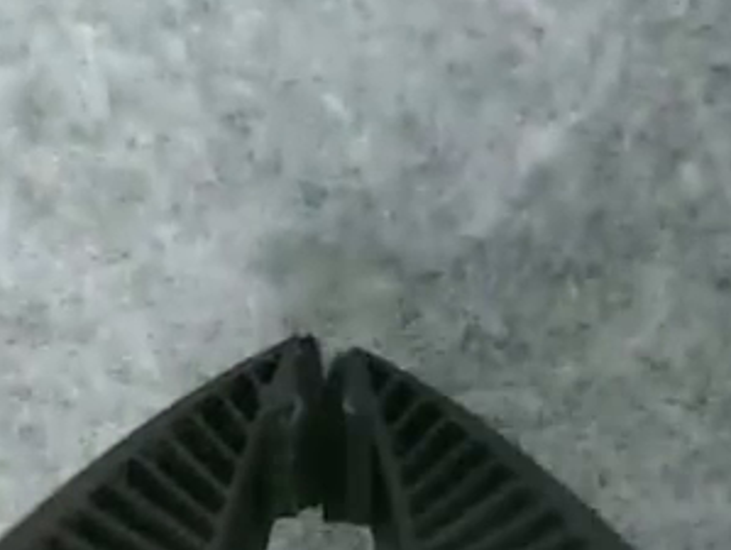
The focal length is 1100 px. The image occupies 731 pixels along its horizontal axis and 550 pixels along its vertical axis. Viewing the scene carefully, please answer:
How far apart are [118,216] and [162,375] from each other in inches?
0.79

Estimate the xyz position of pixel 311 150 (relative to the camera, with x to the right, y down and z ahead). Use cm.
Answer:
(-0.6, -1.5, 13.2)

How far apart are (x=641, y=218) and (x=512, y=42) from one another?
0.086 feet

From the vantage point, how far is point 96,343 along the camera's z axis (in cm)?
13.6

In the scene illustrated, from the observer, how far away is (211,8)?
0.13 metres

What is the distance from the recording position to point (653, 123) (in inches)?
5.11

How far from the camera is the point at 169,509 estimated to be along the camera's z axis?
0.11 m

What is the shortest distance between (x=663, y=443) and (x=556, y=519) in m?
0.04

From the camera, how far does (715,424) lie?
13.2cm

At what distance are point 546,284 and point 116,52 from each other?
0.06 m

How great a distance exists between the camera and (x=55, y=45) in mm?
133

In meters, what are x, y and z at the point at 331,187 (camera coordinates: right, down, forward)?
(-0.004, -0.011, 0.133)

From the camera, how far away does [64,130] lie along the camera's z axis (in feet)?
0.44

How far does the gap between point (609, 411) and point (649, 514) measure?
0.01 meters

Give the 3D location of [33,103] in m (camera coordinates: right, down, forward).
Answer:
(-0.040, -0.021, 0.134)

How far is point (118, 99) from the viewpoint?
13.3 centimetres

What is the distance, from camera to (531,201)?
131mm
